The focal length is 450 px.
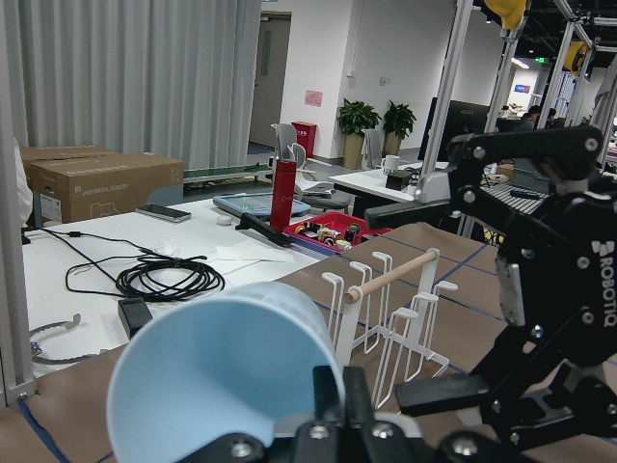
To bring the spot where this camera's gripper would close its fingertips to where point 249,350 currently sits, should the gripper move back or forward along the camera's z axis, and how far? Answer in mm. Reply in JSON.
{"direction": "forward", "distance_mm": 58}

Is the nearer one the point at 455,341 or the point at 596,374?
the point at 596,374

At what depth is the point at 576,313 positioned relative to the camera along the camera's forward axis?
198 mm

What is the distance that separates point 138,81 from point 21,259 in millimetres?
3684

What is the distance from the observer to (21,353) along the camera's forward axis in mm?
492

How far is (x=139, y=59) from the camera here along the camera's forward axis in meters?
3.671

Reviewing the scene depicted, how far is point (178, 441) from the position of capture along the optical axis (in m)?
0.173

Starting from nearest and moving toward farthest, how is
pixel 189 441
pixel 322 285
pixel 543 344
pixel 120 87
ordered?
pixel 189 441 < pixel 543 344 < pixel 322 285 < pixel 120 87

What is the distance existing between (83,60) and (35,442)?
3.541 metres

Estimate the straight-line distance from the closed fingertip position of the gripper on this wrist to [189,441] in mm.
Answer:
67

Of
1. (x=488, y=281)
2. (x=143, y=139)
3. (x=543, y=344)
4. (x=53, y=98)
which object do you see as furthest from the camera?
(x=143, y=139)

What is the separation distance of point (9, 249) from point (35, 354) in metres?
0.325

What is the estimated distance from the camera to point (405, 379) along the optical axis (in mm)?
651

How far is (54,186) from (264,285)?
2.908 m

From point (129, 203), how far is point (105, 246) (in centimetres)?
202.1

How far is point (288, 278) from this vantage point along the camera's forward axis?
91.8cm

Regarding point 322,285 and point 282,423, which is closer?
point 282,423

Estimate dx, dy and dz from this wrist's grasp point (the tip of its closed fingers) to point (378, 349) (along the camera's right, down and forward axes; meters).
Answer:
(0.096, 0.129, 0.558)

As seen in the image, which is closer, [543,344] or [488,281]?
[543,344]

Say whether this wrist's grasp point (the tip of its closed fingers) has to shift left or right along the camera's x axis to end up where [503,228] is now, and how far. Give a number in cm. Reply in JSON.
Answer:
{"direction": "right", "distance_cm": 7.0}

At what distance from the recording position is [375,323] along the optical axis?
0.783m

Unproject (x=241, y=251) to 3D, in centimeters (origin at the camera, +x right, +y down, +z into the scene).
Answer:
(-18.8, 4.8, 121.2)

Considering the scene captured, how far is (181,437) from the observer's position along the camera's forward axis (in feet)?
0.573

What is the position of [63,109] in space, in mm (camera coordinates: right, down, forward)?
(-1840, -921, 3316)

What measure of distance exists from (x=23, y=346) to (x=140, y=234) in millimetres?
759

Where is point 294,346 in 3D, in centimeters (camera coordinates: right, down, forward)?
(-0.8, 5.5, 21.7)

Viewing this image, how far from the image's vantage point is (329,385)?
14.2 centimetres
